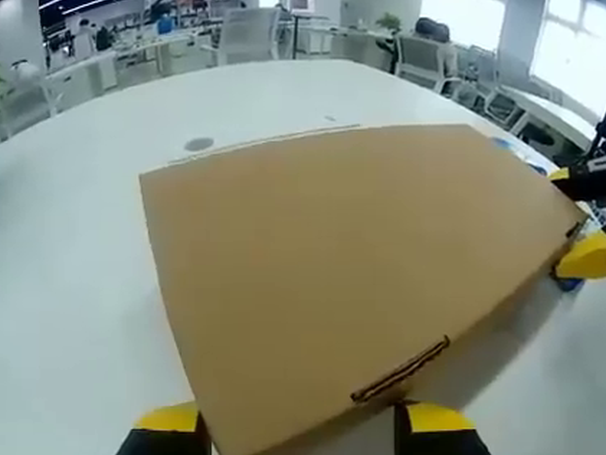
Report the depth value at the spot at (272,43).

Maybe 214.9 centimetres.

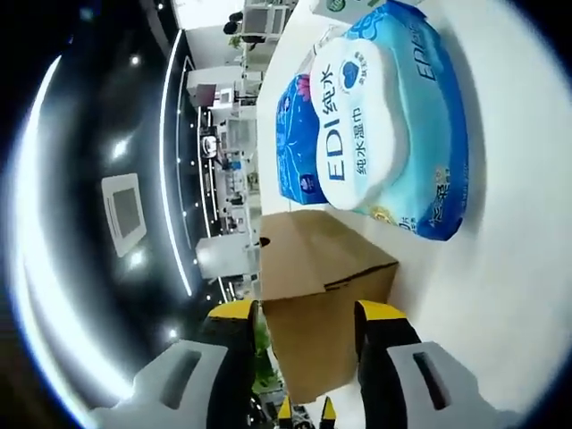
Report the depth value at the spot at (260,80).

Maybe 304.4 centimetres.

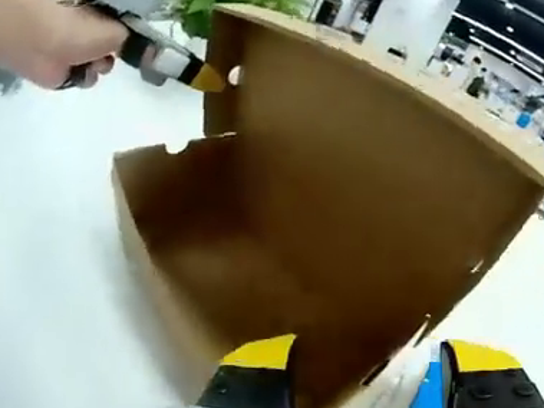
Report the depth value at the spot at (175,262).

Maybe 30.7 centimetres.

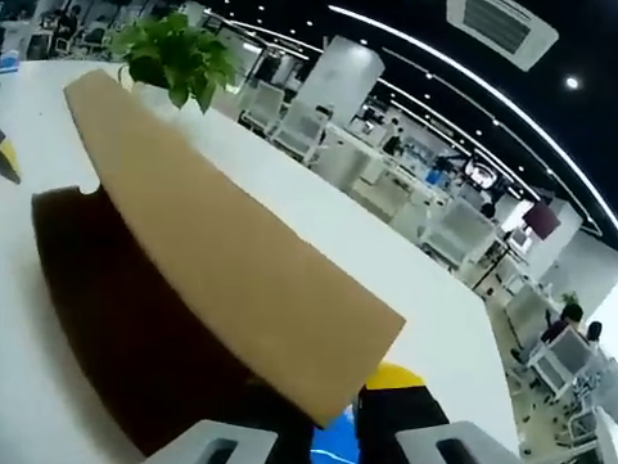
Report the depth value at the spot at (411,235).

Maybe 263.5 centimetres.

